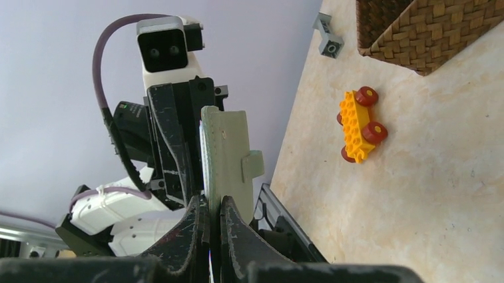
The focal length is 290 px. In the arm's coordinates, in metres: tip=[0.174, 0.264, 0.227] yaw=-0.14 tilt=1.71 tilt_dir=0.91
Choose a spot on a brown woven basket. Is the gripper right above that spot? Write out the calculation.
Brown woven basket: at (416, 32)
Going straight down, the gripper lands: right of the image
Gap right in the image ~ 0.142 m (measured parallel to the ground, though from here the point appears left of the landing spot)
Gap up in the image ~ 0.149 m
Image right, in the arm's axes = (cos(yaw), sin(yaw)) = (cos(-0.14), sin(-0.14)) = (0.990, -0.140)
Image up, in the arm's axes = (-sin(yaw), cos(yaw)) = (0.140, 0.990)
Move = gap right * image right + gap up * image up = 0.142 * (0.990, -0.140) + 0.149 * (0.140, 0.990) = (0.161, 0.128) m
Target = tip + move = (0.174, 0.264) + (0.161, 0.128) = (0.335, 0.392) m
Length of the move = sqrt(0.161**2 + 0.128**2) = 0.206 m
Lined up (within 0.02 m)? 0.206 >= 0.02, so no
